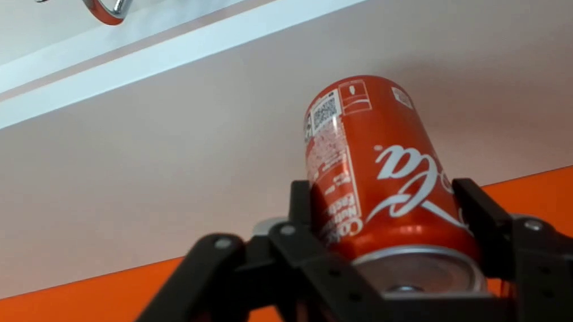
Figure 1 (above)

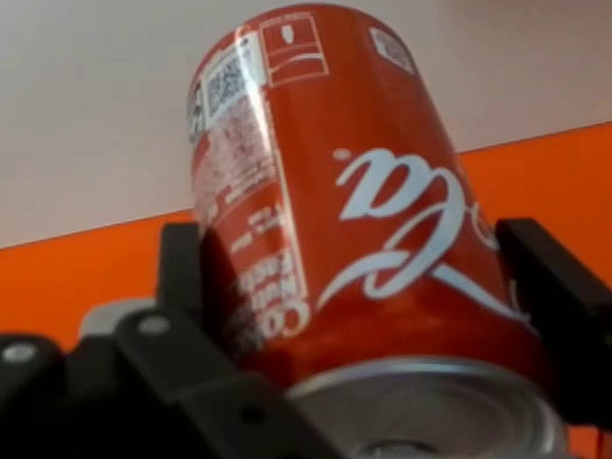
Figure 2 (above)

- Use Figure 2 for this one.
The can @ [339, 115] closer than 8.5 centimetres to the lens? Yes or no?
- No
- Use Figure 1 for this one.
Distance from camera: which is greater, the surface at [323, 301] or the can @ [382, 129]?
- The can @ [382, 129]
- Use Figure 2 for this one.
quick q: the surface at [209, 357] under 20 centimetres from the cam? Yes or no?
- Yes
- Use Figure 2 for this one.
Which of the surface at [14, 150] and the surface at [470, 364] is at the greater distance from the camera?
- The surface at [14, 150]
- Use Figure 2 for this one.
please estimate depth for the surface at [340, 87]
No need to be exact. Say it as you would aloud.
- Seventeen centimetres
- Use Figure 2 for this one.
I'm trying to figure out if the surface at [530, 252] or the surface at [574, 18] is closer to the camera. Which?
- The surface at [530, 252]
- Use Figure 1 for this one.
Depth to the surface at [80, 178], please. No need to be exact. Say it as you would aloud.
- Twenty-eight centimetres
